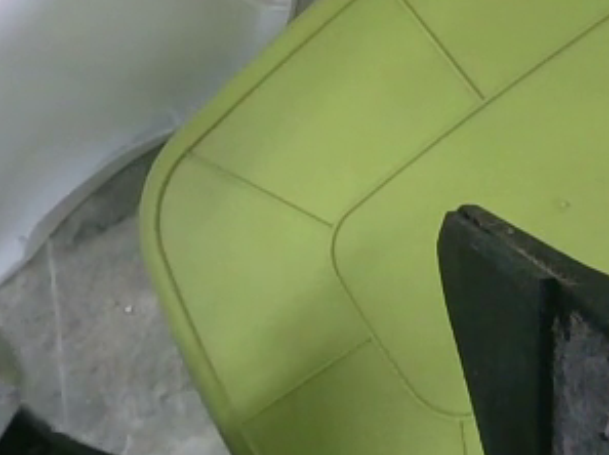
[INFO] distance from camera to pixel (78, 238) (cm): 45
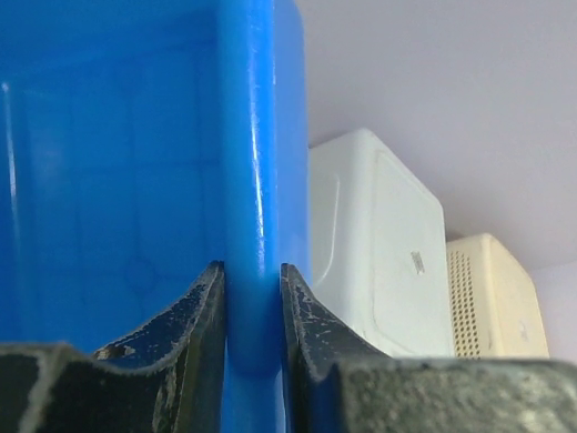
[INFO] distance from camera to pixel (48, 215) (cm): 24
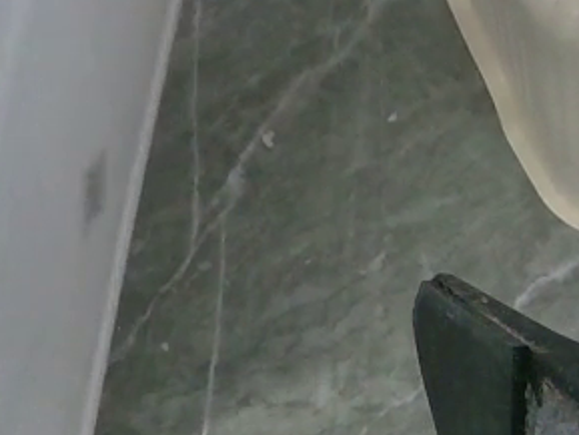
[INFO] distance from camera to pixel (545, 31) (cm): 25
